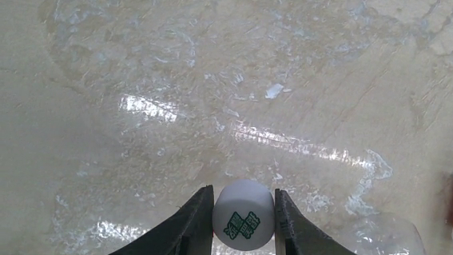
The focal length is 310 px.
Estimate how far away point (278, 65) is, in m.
0.251
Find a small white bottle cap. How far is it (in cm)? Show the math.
Location: (244, 217)
Endpoints: (243, 180), (243, 250)
Apparent size = 250 − 180 = 70 px
True size ≈ 3.1 cm
Depth = focal length × true size ÷ apparent size = 310 × 3.1 ÷ 70 = 13.7 cm
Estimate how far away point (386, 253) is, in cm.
22.0
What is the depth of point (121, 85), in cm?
23.0
